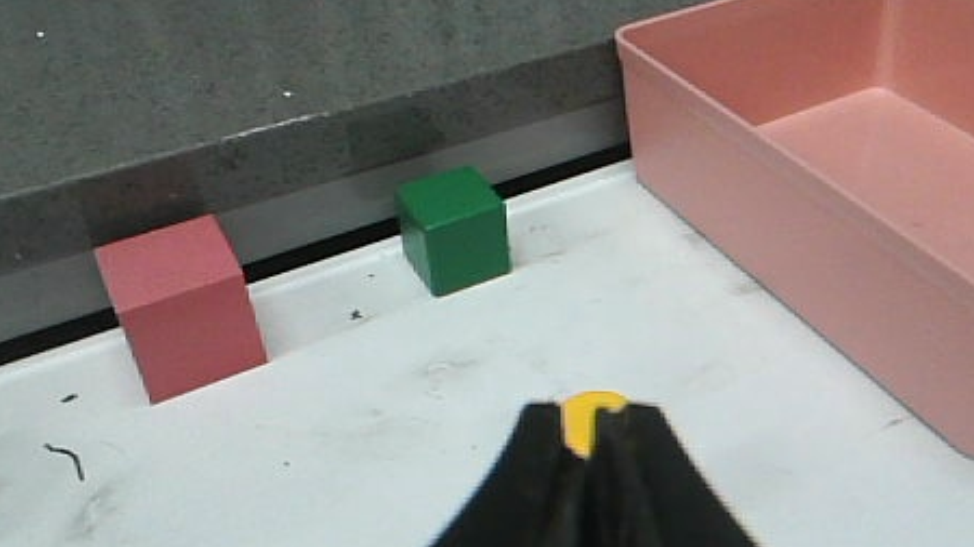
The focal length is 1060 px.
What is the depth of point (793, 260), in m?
0.547
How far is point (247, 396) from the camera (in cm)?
53.3
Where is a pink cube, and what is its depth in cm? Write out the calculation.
Location: (176, 286)
Opposite edges: (156, 231), (212, 381)
Size in the image = sqrt((212 - 156)^2 + (381 - 231)^2) = 160 px
Physical size: about 8.1 cm
Distance from the camera = focal length * physical size / size in the image = 1060 * 8.1 / 160 = 53.7 cm
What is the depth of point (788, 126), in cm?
73.9
